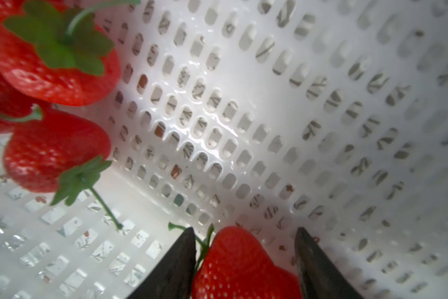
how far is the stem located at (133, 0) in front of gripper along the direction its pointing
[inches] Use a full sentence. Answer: Along the tool axis, the stem located at (133, 0) sits beyond the tool tip by 1.6 in.
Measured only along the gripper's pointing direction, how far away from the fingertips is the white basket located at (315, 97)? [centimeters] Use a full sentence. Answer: The along-axis distance from the fingertips to the white basket located at (315, 97) works out to 2.0 cm.
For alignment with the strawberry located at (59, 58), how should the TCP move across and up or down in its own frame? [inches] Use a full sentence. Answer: To line the gripper up with the strawberry located at (59, 58) in its own frame, it should move 2.8 in to the left and 3.2 in up.
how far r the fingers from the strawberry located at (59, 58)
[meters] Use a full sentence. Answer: The strawberry located at (59, 58) lies roughly 0.109 m from the fingertips.
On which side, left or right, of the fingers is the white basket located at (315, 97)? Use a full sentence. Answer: The white basket located at (315, 97) lies to the gripper's right.
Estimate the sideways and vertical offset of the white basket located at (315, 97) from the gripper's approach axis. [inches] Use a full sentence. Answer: To center the white basket located at (315, 97) on the tool axis, the gripper moves 1.2 in to the right and 2.6 in up.
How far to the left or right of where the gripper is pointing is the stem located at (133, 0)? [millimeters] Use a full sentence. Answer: Taken left-right from the claw, the stem located at (133, 0) is located 55 mm to the left.
